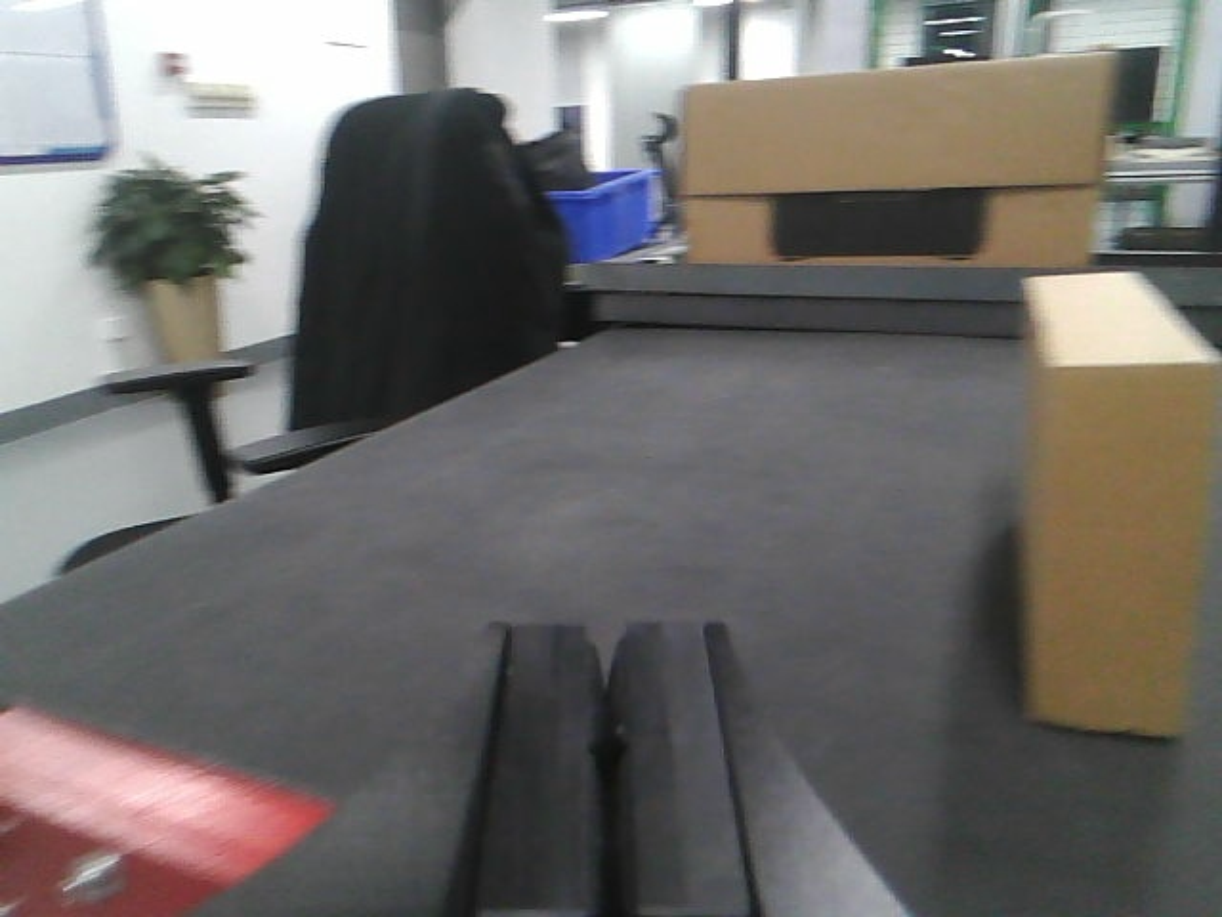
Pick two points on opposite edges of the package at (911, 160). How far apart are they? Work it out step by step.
Actual size ≈ 48.4 cm
Edges: (684, 160), (1104, 160)
Size in pixels = 1104 - 684 = 420 px
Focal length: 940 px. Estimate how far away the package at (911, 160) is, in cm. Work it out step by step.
Depth = focal length × actual size / size in pixels = 940 × 48.4 / 420 = 108.3 cm
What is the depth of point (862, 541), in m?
0.559
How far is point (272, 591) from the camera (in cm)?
53.4
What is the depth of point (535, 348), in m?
1.100
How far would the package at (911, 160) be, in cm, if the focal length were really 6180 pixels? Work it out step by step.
Depth = focal length × actual size / size in pixels = 6180 × 48.4 / 420 = 712.2 cm
